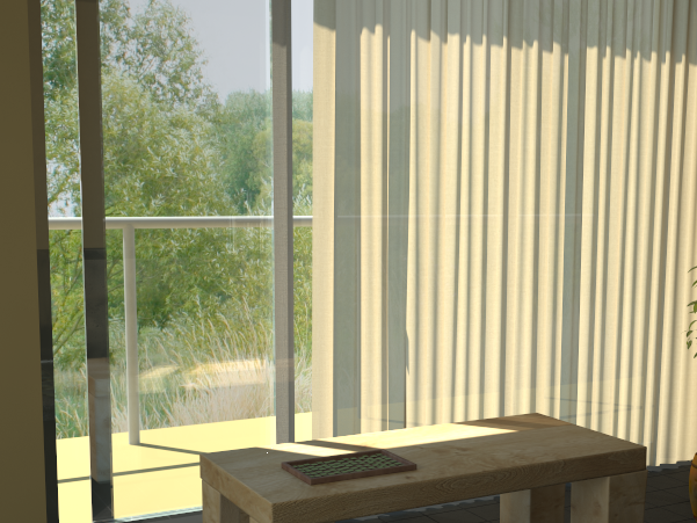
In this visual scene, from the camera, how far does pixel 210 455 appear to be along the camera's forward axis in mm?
2746

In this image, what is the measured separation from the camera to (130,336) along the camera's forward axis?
129 inches

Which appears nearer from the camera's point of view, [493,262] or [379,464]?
[379,464]

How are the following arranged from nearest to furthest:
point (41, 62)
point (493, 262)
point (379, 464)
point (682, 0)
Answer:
point (379, 464) → point (41, 62) → point (493, 262) → point (682, 0)

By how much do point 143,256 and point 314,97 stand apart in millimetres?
737

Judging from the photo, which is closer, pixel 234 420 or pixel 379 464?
pixel 379 464

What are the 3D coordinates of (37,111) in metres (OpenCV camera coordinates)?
(-0.91, -0.44, 3.12)

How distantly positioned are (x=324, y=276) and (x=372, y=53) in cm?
74

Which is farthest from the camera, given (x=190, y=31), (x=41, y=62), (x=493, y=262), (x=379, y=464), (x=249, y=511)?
(x=493, y=262)

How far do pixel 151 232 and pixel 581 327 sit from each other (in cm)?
162

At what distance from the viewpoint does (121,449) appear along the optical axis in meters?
3.29

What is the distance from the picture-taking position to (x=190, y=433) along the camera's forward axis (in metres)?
3.39

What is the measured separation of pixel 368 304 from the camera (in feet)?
11.2

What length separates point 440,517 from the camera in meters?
3.45

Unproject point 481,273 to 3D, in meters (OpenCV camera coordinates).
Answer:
(0.47, 0.04, 3.61)

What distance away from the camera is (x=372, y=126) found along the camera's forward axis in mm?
3373

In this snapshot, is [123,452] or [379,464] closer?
[379,464]

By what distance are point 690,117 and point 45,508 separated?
273cm

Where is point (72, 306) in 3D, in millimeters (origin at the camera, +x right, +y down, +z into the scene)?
(-842, 140, 3199)

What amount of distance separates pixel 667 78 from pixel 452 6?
100 centimetres

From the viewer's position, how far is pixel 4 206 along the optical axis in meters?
2.93

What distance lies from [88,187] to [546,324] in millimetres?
1680

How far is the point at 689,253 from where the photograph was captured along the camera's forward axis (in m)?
4.04
